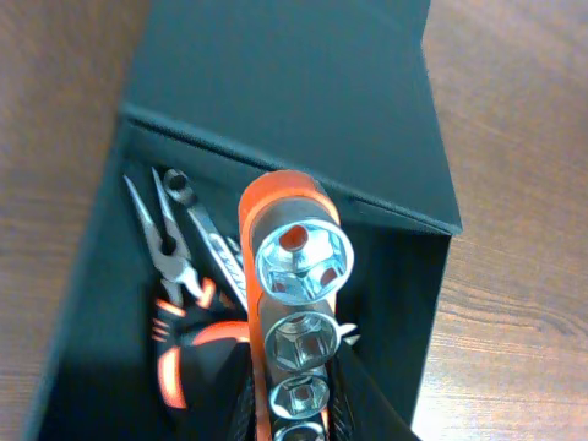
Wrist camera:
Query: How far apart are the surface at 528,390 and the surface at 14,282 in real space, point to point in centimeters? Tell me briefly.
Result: The surface at 528,390 and the surface at 14,282 sit about 45.5 cm from each other.
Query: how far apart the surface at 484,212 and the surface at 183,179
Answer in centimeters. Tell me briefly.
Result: The surface at 484,212 and the surface at 183,179 sit about 27.9 cm from each other.
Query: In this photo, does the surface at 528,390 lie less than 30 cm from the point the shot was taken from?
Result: no
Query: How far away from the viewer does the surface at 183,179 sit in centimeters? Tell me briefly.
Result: From where the picture was taken, the surface at 183,179 is about 24.2 cm away.
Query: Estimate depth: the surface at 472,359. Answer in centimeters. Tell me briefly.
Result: Along the camera's viewing axis, the surface at 472,359 is 36.5 cm out.
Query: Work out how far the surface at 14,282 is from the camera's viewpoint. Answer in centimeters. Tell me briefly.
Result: The surface at 14,282 lies at roughly 21.3 cm from the camera.
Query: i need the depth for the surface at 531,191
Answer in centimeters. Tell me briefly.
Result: The range from the camera to the surface at 531,191 is 40.2 cm.
